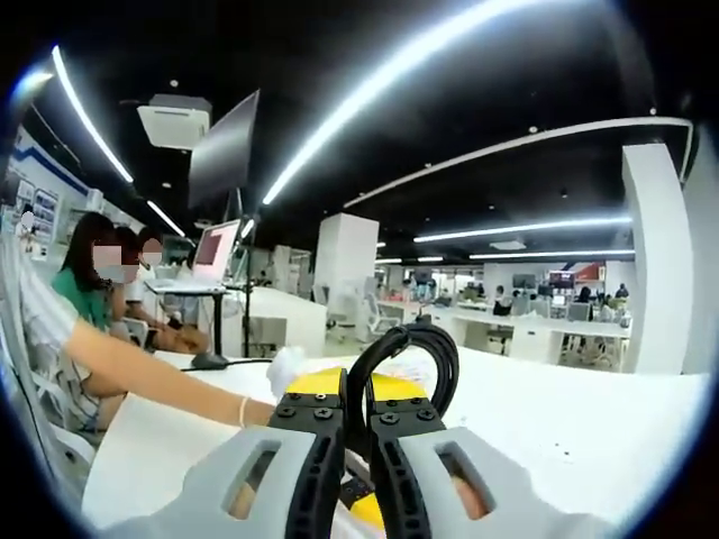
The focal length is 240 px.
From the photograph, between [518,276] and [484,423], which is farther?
[518,276]

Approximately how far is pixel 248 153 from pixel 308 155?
8.241 feet

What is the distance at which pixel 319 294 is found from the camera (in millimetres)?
4746

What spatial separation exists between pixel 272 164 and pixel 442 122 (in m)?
2.584

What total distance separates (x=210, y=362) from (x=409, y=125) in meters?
2.825

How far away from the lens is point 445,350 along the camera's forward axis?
11.3 cm

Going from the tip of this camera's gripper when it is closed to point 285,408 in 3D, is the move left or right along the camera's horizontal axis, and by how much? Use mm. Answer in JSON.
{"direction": "left", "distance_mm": 37}

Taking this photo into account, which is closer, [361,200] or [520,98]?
[520,98]

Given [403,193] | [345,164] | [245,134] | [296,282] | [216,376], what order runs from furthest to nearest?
[296,282] > [403,193] > [345,164] > [245,134] > [216,376]

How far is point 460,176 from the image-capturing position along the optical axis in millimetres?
3224

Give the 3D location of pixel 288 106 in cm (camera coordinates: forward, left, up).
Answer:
(207.8, 76.5, 177.9)

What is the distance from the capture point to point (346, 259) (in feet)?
16.039

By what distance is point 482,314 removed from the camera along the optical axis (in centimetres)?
252.8

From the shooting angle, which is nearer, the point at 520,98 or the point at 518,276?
the point at 520,98

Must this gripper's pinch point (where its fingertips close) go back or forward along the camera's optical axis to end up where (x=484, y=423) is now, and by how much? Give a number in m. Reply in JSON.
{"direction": "forward", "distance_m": 0.205}

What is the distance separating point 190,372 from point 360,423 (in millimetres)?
540

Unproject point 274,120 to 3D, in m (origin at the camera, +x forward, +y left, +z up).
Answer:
(2.317, 0.997, 1.768)

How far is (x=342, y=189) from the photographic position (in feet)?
13.876

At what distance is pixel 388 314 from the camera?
11.620 feet

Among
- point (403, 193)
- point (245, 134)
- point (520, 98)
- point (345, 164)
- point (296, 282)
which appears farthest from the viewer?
point (296, 282)

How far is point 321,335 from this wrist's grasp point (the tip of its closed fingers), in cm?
222.8

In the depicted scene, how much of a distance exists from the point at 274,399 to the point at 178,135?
312.1 cm

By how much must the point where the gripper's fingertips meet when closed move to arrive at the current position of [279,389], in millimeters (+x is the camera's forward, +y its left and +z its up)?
(67, 86, -59)

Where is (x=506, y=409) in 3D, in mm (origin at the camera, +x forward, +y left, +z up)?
(376, -324, -309)

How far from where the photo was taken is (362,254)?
5.045 m

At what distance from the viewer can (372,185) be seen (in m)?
3.963

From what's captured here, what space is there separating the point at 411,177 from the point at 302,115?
1.900 meters
